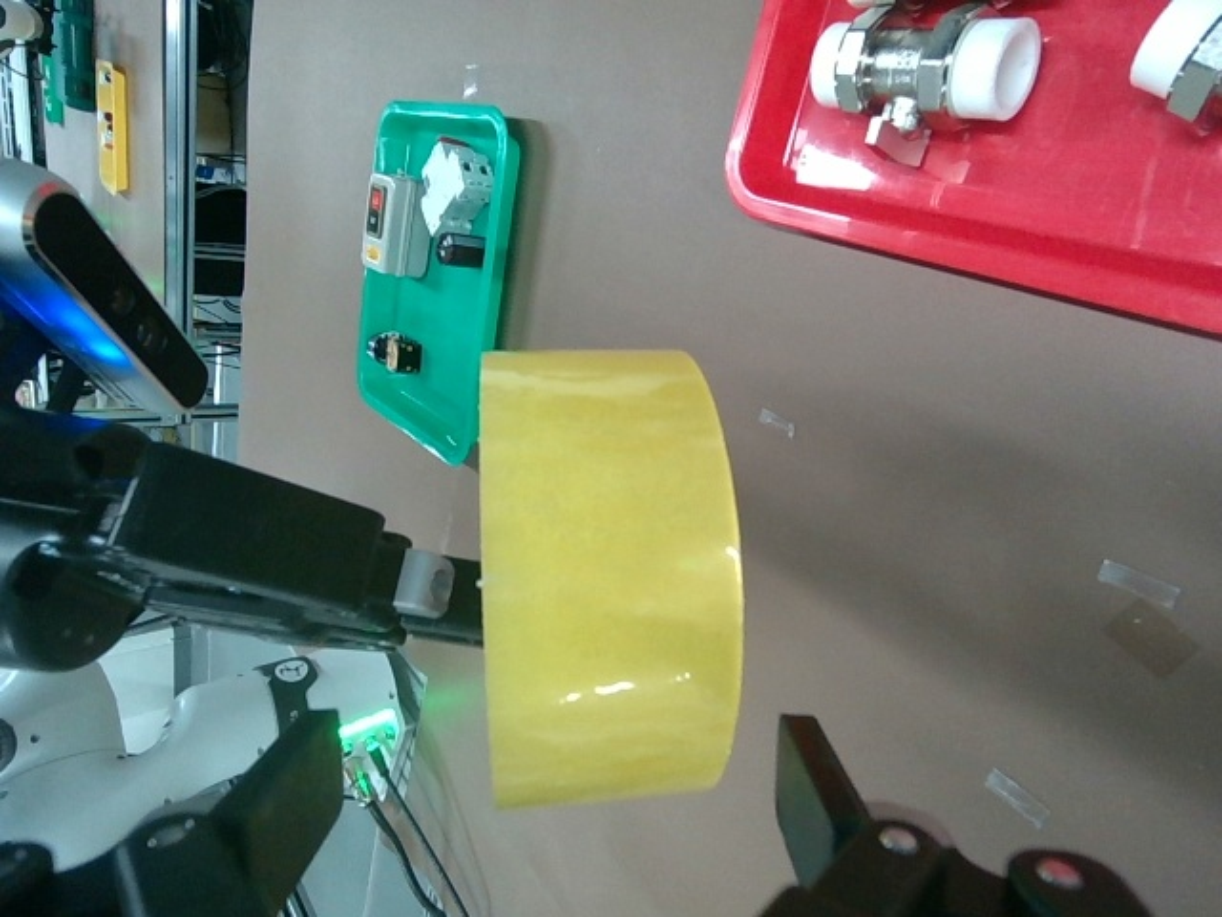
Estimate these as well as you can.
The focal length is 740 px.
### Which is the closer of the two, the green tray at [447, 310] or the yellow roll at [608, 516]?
The yellow roll.

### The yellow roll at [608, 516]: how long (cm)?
8.8 centimeters.

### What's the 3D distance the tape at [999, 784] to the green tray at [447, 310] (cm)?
62.1 centimeters.

